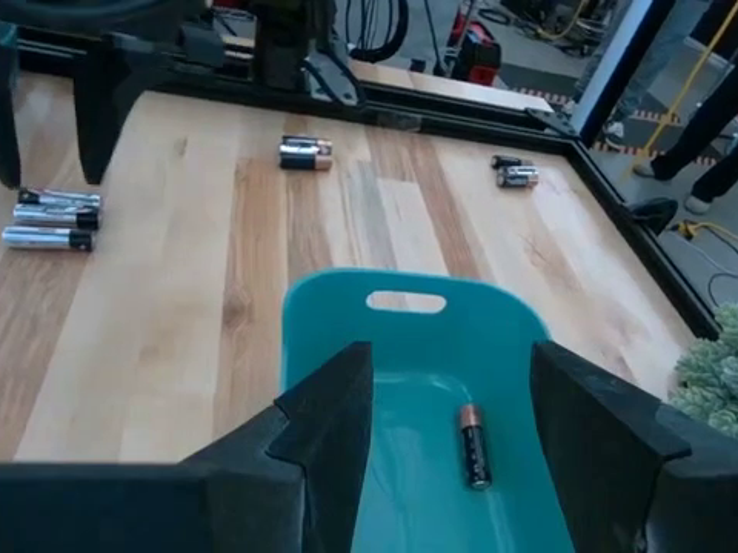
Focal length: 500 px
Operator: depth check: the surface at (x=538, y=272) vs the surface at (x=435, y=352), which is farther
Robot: the surface at (x=538, y=272)
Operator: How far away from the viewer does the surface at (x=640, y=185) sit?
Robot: ~260.1 centimetres
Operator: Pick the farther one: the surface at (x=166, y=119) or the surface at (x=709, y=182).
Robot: the surface at (x=709, y=182)
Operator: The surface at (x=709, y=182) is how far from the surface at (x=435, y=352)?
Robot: ~292.3 centimetres
